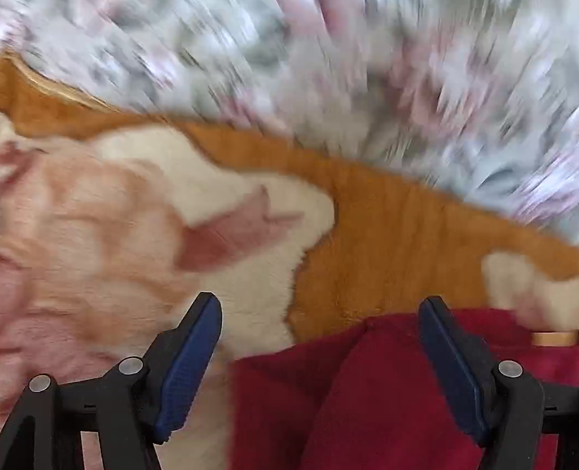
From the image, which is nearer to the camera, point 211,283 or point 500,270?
point 211,283

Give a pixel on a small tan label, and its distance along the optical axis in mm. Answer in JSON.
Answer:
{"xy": [554, 339], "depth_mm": 195}

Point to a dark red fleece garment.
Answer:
(378, 431)

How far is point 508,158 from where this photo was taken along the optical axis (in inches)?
9.28

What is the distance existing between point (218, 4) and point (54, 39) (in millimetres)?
186

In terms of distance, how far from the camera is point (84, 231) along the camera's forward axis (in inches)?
7.93

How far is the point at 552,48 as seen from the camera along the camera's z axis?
174mm

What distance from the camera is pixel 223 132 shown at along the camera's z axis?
0.26 meters

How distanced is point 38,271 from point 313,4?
0.26 metres

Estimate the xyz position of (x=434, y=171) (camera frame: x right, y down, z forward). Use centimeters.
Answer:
(12.1, -5.3, 26.2)

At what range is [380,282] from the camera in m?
0.22

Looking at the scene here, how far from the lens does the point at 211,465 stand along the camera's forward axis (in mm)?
144

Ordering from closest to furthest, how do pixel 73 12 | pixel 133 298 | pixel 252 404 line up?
1. pixel 252 404
2. pixel 133 298
3. pixel 73 12

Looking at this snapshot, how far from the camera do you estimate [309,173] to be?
0.854 ft

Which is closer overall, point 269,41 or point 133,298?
point 133,298

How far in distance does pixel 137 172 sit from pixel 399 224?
0.20 meters

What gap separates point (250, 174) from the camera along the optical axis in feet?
0.83

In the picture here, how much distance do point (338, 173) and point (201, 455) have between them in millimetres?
220

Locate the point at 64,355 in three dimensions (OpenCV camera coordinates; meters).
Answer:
(-0.132, 0.071, 0.157)
